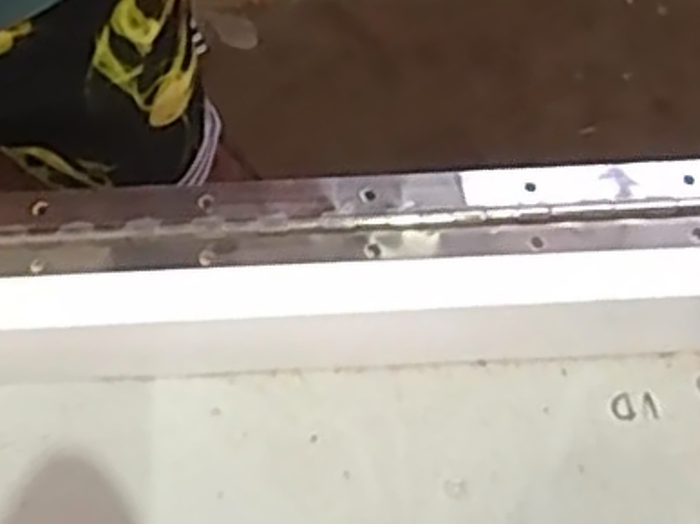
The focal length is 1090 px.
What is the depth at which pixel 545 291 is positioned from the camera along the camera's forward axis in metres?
0.427

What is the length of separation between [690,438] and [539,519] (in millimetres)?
88

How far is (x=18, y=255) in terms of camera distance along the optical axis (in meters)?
0.418

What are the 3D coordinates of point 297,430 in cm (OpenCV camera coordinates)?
(-2.7, 8.5, 56.2)

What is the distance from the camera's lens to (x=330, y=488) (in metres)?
0.557

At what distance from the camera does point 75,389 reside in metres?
0.563

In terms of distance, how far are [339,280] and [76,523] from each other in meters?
0.220

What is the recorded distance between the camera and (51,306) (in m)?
0.418

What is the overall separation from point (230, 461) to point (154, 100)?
19.9 centimetres

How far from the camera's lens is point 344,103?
48.03 inches

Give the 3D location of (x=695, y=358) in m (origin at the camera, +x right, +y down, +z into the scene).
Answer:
(0.179, 0.049, 0.569)

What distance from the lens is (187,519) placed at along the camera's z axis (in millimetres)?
550

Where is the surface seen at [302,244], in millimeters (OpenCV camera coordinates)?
(-18, -7, 425)

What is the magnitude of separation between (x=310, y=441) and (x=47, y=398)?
13.6cm

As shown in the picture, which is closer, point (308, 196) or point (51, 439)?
point (308, 196)

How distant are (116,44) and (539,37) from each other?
30.15 inches

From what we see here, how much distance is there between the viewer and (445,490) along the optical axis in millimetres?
556

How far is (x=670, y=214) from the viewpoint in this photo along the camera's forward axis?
0.429 meters

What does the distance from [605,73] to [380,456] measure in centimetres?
76.3
